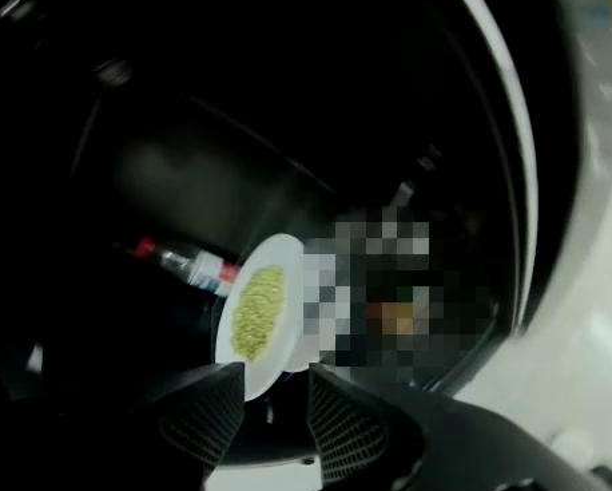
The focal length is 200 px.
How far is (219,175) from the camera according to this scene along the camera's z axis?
307mm

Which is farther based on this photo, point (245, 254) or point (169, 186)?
point (245, 254)

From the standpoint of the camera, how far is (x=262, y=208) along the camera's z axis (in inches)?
13.99

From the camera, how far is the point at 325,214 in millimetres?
399

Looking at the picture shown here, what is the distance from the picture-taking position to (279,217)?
37.2 cm

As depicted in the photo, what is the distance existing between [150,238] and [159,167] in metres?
0.117

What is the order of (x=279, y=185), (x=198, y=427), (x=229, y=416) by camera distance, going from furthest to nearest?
(x=279, y=185) > (x=229, y=416) > (x=198, y=427)

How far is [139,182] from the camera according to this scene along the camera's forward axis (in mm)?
256

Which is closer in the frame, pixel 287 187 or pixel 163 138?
pixel 163 138

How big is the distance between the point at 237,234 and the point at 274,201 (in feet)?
0.300

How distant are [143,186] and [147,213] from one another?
0.046m

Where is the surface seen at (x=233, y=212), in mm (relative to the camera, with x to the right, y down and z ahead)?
(-126, -60, 338)

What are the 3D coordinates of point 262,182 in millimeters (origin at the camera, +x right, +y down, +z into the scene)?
(-73, -110, 338)

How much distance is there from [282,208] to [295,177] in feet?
0.197

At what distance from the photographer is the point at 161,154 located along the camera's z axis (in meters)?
0.256

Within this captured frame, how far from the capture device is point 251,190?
0.337m

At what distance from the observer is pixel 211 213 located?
0.324 meters
